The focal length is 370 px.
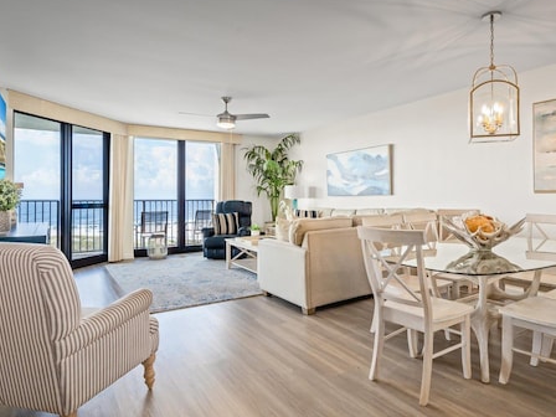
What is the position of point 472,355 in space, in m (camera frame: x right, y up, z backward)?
(1.42, -1.07, -2.59)

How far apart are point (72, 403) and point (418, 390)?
5.97 feet

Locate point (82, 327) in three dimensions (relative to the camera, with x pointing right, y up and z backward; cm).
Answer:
(-87, -53, -174)

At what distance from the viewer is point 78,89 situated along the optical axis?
194 inches

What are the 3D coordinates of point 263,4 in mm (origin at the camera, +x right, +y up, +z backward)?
(-91, 1448, -2633)

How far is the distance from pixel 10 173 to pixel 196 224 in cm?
357

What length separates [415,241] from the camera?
1.95m

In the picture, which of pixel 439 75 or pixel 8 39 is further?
pixel 439 75

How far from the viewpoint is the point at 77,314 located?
5.63 feet

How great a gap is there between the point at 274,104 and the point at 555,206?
3789 millimetres

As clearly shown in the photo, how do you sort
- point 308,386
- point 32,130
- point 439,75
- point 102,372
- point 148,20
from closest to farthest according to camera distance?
point 102,372 < point 308,386 < point 148,20 < point 439,75 < point 32,130

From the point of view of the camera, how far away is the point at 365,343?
114 inches

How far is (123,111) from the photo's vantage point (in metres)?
6.07

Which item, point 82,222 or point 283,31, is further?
point 82,222

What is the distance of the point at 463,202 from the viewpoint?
4591 mm

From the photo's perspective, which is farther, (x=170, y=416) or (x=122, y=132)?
(x=122, y=132)

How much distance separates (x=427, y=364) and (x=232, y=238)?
456cm

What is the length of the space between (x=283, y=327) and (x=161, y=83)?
319cm

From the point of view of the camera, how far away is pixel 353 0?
2.53 m

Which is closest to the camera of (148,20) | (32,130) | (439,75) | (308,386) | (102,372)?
(102,372)

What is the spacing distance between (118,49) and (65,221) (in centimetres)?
356

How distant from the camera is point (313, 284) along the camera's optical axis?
3.68 metres

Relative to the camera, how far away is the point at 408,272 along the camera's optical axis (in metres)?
3.21
